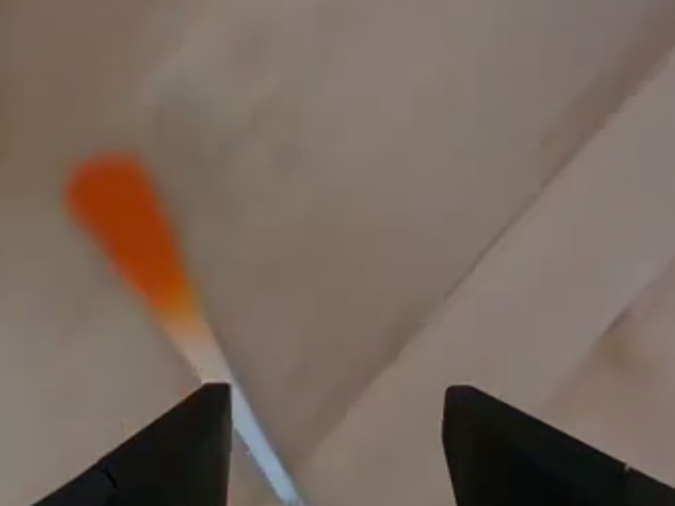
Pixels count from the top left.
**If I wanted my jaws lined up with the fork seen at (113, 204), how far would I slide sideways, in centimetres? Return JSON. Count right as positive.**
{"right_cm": -4.9}

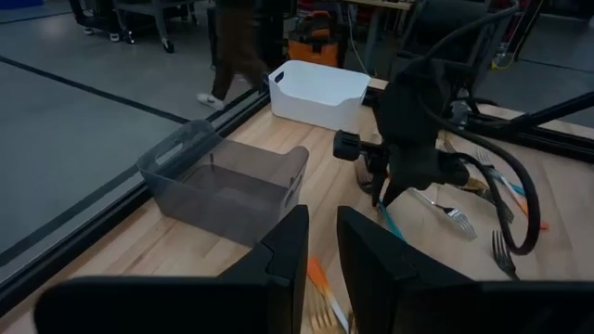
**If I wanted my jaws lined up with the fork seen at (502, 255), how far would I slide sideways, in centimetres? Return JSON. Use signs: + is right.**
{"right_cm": 25.9}

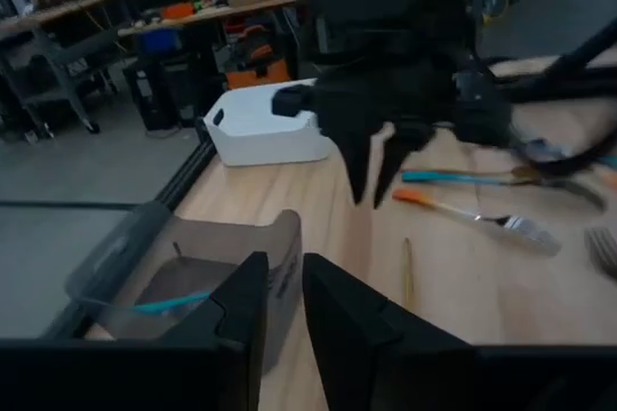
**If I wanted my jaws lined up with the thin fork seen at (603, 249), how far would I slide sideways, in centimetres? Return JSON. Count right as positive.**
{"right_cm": 30.0}

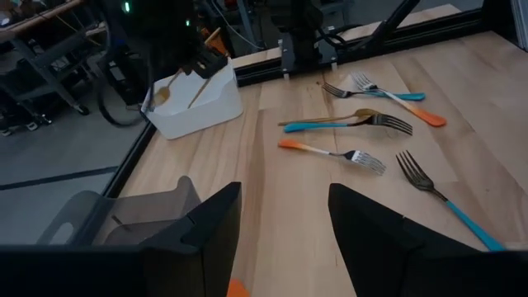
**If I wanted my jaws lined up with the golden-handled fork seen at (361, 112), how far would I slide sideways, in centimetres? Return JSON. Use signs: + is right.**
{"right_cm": 14.2}

